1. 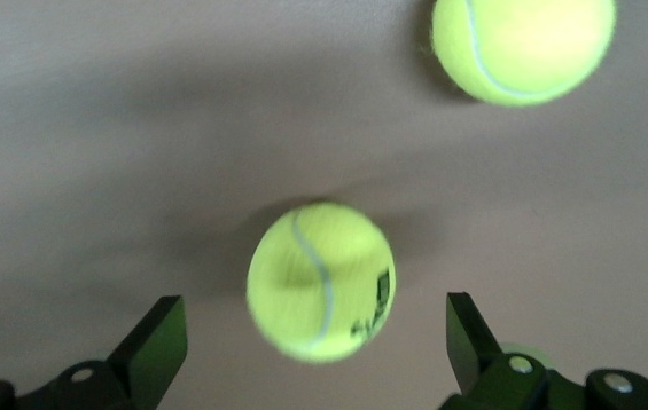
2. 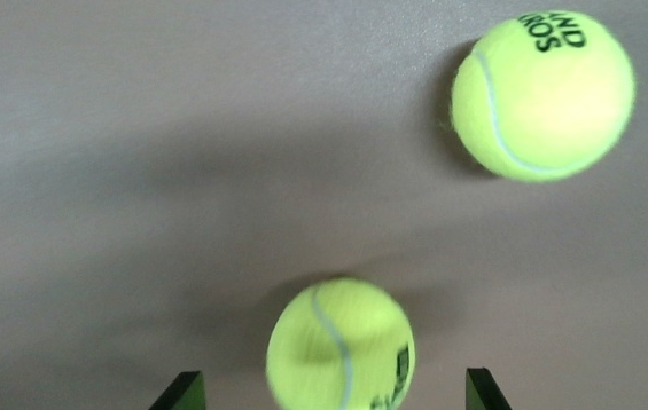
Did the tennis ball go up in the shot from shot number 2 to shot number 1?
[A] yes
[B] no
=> A
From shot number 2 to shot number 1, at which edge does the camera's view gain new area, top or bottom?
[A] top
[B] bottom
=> B
